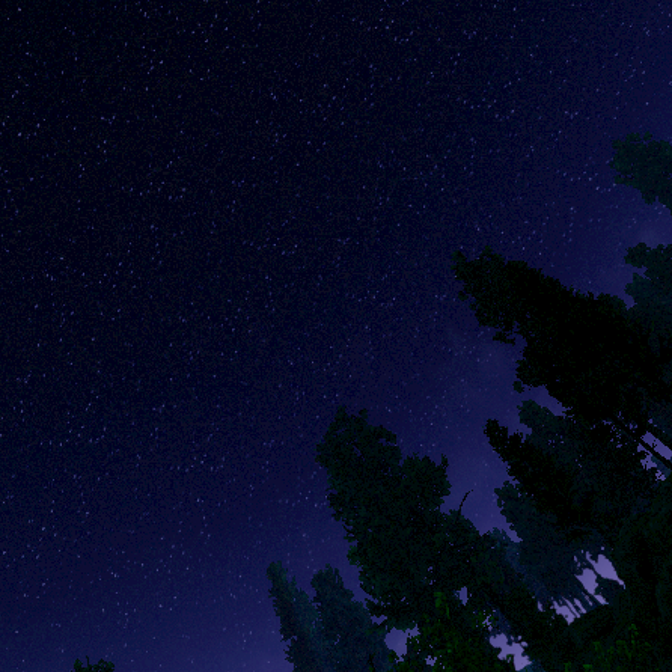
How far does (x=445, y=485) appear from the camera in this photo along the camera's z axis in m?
74.6

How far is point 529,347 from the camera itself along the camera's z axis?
4228 cm

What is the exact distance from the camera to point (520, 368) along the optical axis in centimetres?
6031

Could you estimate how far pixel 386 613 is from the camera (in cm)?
7854
